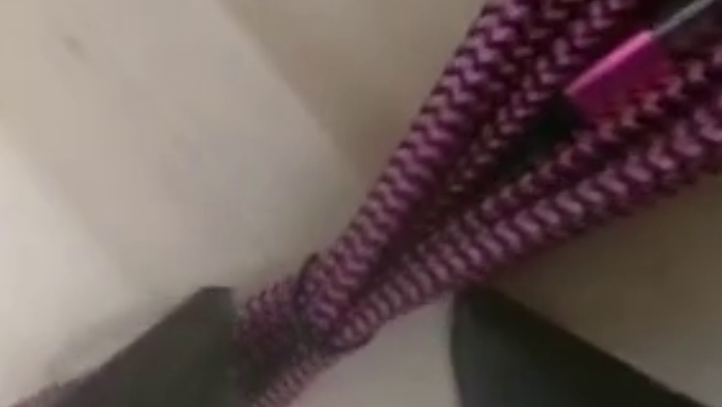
How much distance separates the camera from the spot at [720, 57]? Answer in inches. Number only.
Answer:
2.9
How much distance separates the camera from the spot at [231, 326]? Answer in inches. Number only.
Answer:
3.6
How much distance separates the camera from the spot at [326, 354]? Answer in inches. Number only.
Answer:
3.9
How much distance separates the camera from the spot at [664, 244]? Answer in inches. Number only.
Answer:
3.4
How much distance separates the camera from the spot at [393, 119]? Answer in inches. Number only.
Answer:
3.6
